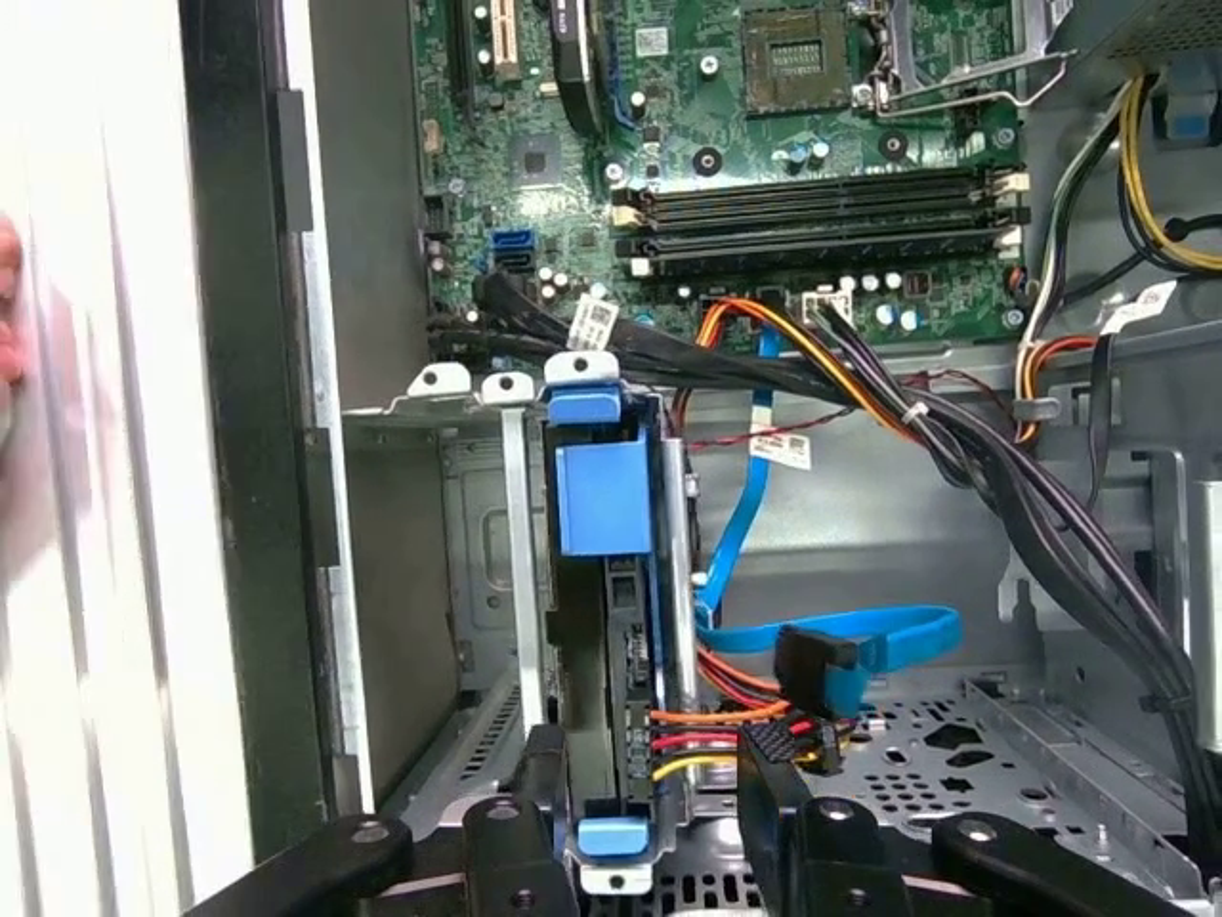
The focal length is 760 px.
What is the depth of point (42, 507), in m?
0.361
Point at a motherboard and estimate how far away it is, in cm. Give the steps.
Pixel: (659, 157)
Endpoints: (424, 172), (1022, 172)
Size in pixels = 1022 - 424 = 598 px
True size ≈ 23.8 cm
Distance = focal length * true size / size in pixels = 760 * 23.8 / 598 = 30.2 cm
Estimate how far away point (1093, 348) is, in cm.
25.2
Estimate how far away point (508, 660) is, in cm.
33.6
